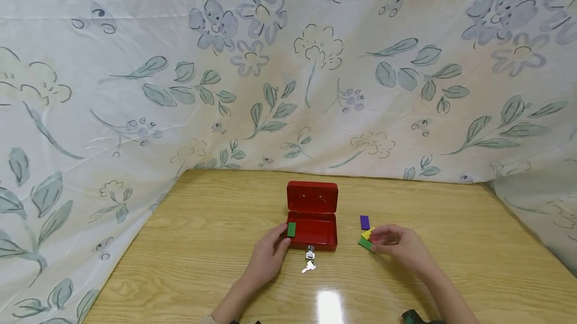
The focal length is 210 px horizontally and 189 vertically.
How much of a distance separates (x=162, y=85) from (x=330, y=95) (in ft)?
1.334

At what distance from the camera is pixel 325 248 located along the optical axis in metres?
0.506

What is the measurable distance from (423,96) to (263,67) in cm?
42.1

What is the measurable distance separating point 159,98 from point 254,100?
0.236 m

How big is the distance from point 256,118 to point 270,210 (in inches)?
12.03

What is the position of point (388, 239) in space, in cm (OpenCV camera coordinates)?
(23.9, 20.1, 49.6)

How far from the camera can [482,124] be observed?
55.6cm

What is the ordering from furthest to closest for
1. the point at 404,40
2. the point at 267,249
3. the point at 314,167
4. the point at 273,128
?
the point at 314,167 → the point at 273,128 → the point at 404,40 → the point at 267,249

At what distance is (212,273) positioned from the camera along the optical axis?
0.478 m

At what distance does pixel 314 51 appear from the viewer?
50.0 cm

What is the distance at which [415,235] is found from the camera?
1.394 ft

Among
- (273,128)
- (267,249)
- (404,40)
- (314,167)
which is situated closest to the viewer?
(267,249)

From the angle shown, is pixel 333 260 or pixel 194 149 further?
pixel 194 149

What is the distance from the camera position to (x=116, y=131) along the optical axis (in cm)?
44.1

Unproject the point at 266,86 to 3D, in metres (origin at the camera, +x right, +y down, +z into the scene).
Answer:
(-0.056, -0.228, 0.577)

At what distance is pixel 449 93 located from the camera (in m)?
0.526

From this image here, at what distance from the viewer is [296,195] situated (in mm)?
553

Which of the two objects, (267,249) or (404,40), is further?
(404,40)

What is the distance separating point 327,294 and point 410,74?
0.580 m

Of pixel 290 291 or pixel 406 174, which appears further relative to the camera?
pixel 406 174

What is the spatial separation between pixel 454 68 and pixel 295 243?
0.600m

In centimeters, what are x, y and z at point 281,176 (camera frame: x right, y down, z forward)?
(-2.1, 5.6, 73.1)

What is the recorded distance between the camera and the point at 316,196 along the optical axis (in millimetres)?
541
